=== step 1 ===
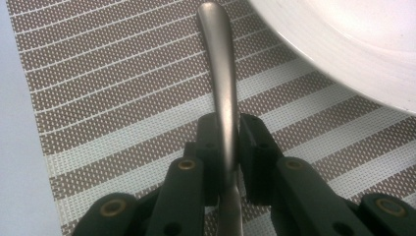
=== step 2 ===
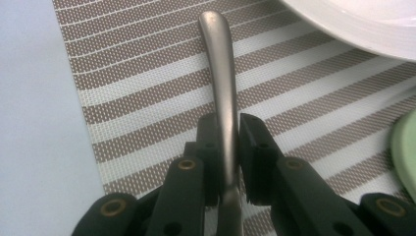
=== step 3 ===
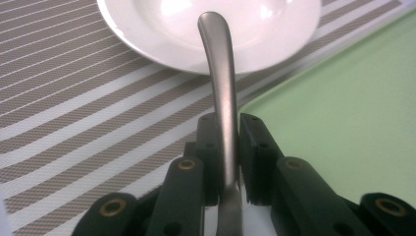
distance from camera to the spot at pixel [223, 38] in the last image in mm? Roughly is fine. about 110 millimetres
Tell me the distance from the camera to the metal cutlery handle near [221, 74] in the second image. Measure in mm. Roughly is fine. about 104 millimetres
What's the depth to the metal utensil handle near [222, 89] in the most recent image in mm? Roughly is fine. about 100 millimetres
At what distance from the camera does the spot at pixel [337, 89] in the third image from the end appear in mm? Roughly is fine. about 121 millimetres
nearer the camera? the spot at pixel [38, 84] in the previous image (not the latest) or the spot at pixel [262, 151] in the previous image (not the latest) the spot at pixel [262, 151] in the previous image (not the latest)
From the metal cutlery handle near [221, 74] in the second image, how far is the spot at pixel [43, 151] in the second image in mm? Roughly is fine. about 106 millimetres
